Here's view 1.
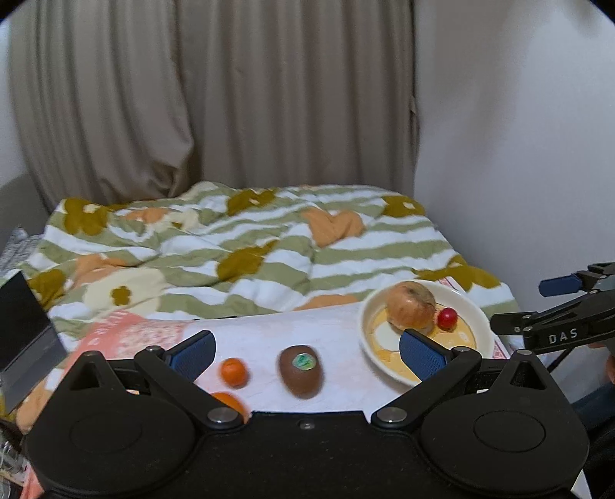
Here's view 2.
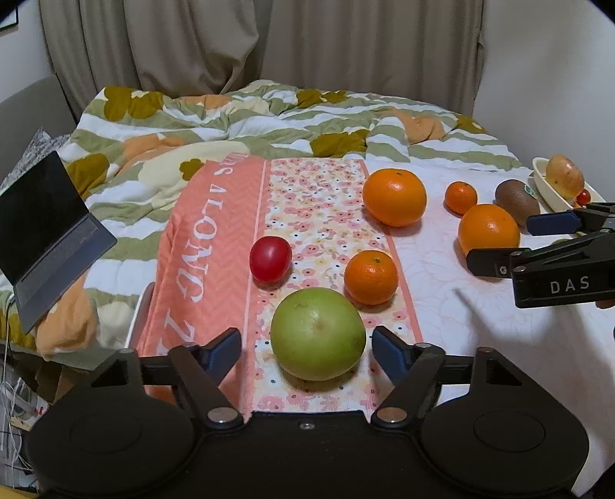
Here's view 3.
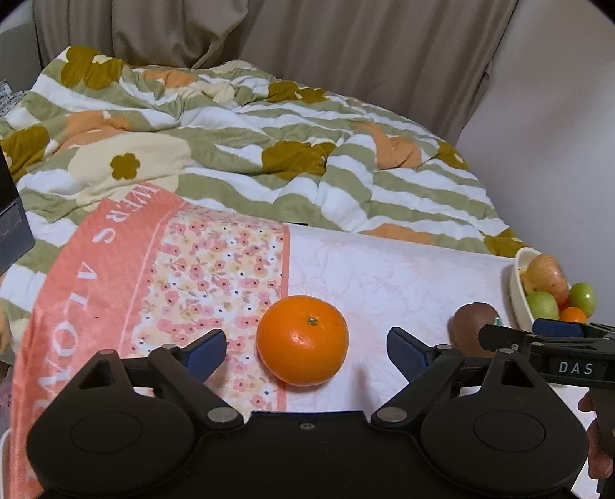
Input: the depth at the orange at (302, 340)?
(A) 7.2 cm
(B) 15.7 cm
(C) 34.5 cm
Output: B
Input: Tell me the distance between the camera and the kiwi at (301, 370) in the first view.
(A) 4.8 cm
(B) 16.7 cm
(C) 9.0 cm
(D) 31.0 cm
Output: D
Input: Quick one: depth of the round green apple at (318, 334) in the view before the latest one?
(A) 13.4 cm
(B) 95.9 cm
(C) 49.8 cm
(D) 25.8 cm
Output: A
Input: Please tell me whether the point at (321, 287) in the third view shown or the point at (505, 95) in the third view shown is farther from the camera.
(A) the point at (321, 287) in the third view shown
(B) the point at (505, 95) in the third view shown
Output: B
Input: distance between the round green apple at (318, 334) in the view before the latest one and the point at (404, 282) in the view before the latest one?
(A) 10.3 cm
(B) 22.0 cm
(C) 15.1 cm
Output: A
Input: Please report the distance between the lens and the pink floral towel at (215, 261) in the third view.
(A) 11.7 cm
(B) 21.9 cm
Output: B
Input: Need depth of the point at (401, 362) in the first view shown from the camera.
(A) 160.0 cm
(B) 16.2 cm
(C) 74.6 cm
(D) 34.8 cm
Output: D
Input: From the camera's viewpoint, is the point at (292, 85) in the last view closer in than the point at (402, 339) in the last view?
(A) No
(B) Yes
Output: A
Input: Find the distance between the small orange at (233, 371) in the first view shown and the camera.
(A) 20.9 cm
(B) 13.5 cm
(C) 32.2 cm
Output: C
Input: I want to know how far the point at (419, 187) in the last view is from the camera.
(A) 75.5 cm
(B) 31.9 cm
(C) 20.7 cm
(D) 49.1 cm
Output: A
